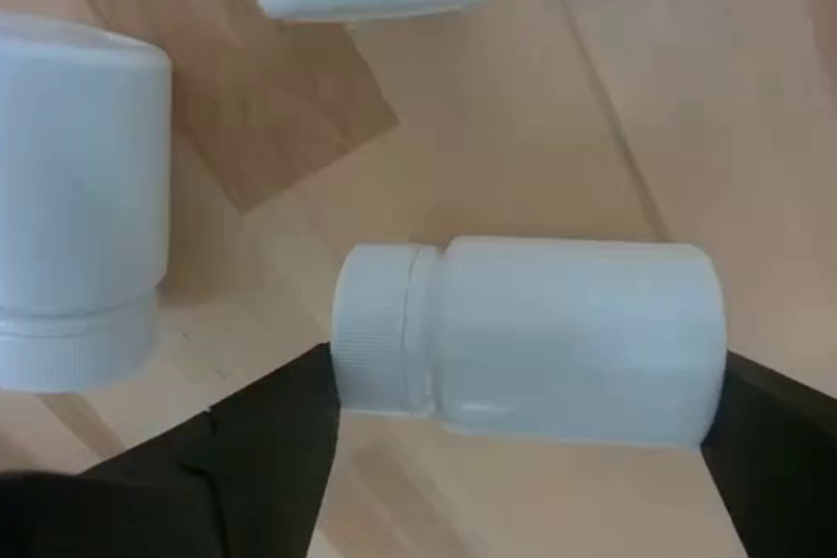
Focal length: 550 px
**Question:** If claim one is that the cap located at (382, 315) is narrower than the bottle located at (508, 335) and claim two is that the cap located at (382, 315) is wider than the bottle located at (508, 335), which is mistaken, claim one or claim two?
Options: claim one | claim two
**Answer:** claim two

**Question:** Quick one: tapping the bottle located at (508, 335) to move it farther from the cap located at (382, 315). right or left side, as seen in the image?
Options: left | right
**Answer:** left

**Question:** Is it a mistake to try to cover the cap located at (382, 315) with a cloth cut exactly to the outline of the bottle located at (508, 335)?
Options: yes | no
**Answer:** no

**Question:** If someone at the camera is told to take the leftmost of the two, which do they pick, the bottle located at (508, 335) or the cap located at (382, 315)?
Options: the bottle | the cap
**Answer:** the cap

